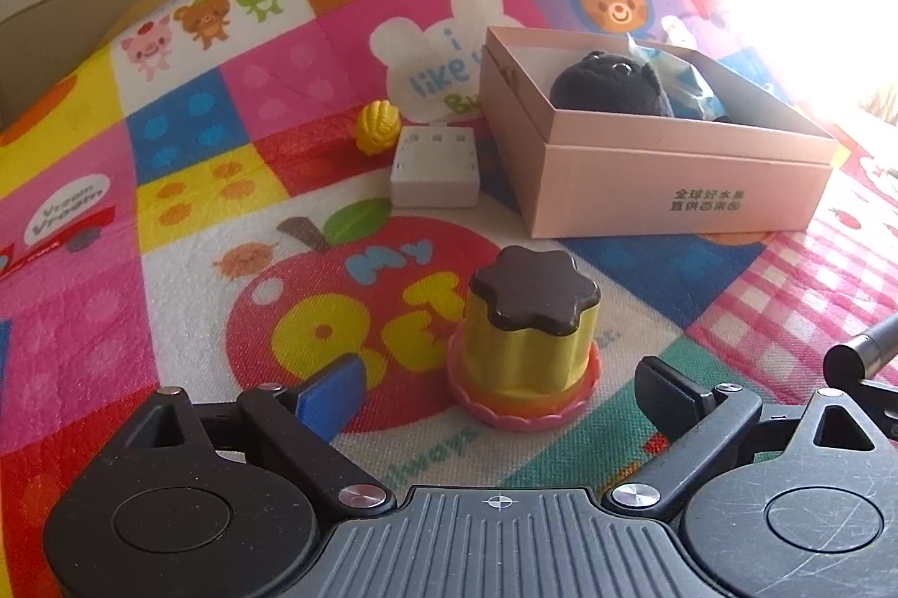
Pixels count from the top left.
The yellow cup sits 5 inches from the camera.
